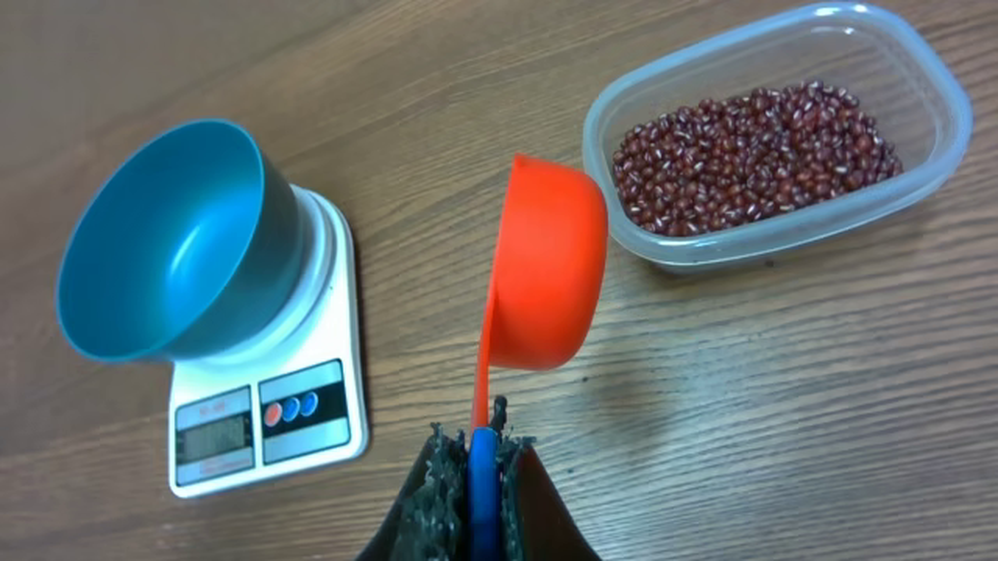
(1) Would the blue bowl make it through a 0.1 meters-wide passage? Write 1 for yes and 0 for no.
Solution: 0
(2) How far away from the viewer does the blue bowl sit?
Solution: Looks like 0.386 meters.
